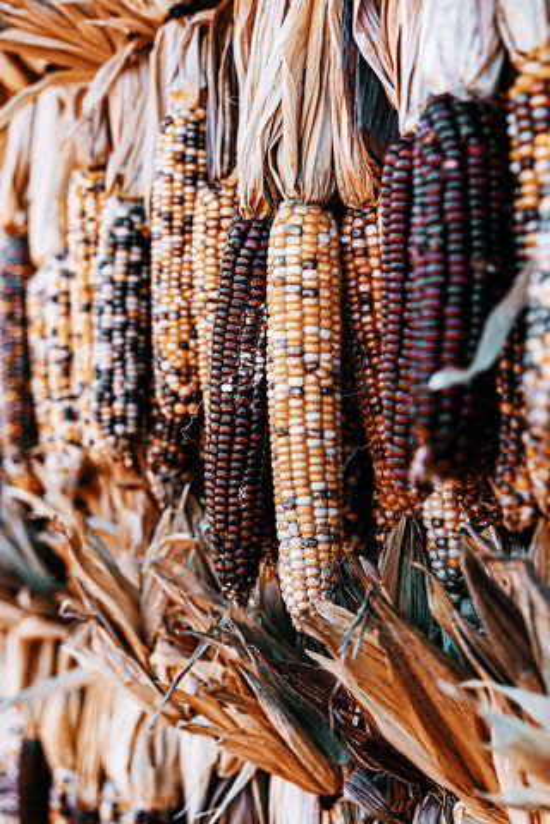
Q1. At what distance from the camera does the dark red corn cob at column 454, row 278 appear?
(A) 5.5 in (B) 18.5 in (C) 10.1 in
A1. (B) 18.5 in

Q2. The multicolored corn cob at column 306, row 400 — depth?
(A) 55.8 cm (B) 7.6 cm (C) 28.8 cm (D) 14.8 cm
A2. (A) 55.8 cm

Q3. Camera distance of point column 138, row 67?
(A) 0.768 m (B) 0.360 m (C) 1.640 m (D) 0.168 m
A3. (A) 0.768 m

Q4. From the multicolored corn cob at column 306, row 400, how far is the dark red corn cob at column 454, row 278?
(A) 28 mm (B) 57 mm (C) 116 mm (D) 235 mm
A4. (C) 116 mm

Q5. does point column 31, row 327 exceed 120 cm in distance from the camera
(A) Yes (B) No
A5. (B) No

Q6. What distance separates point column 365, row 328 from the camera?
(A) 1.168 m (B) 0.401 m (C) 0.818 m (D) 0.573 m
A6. (D) 0.573 m

